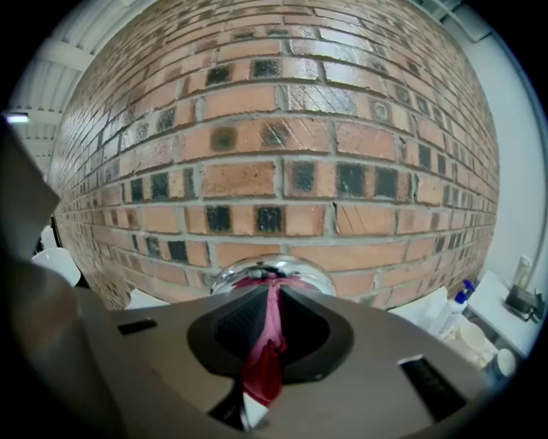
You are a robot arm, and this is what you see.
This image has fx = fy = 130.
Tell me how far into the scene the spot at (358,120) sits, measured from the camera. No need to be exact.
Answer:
0.15 metres.
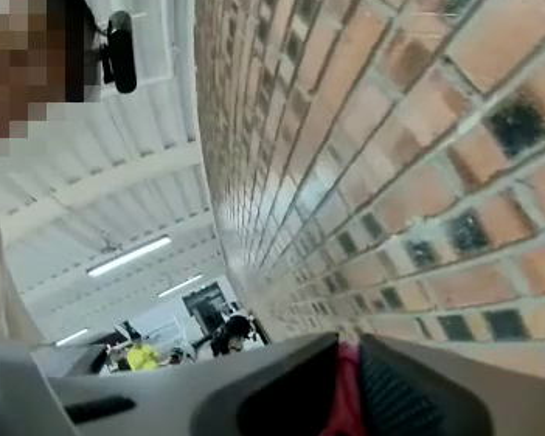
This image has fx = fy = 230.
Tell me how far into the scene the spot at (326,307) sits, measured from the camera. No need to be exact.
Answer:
0.64 metres.
